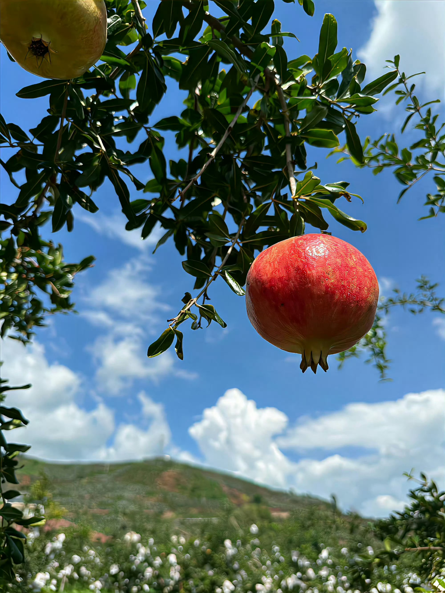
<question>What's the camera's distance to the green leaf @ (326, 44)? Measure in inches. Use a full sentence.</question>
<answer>As far as I can tell, the green leaf @ (326, 44) is 19.9in from the camera.</answer>
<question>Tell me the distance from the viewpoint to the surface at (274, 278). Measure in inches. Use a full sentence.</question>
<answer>Looking through the camera, the surface at (274, 278) is about 15.7in away.</answer>
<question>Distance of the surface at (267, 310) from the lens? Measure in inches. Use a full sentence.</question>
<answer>The z-distance from the camera to the surface at (267, 310) is 15.8in.</answer>
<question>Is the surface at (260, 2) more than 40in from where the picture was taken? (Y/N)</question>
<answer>N.</answer>
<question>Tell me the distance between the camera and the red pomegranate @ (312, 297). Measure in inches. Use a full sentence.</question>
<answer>The red pomegranate @ (312, 297) appears at a camera distance of 15.2in.</answer>
